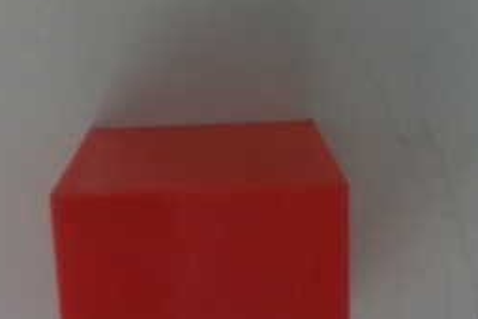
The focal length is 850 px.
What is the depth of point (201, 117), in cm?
18.4
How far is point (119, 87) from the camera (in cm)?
18.2
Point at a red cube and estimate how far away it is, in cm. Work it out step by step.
Location: (201, 293)
Edges: (59, 296), (347, 287)
Apparent size = √((347 - 59)² + (296 - 287)²) = 288 px
True size ≈ 4.9 cm
Distance from the camera = focal length × true size / apparent size = 850 × 4.9 / 288 = 14.5 cm
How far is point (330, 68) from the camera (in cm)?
18.1
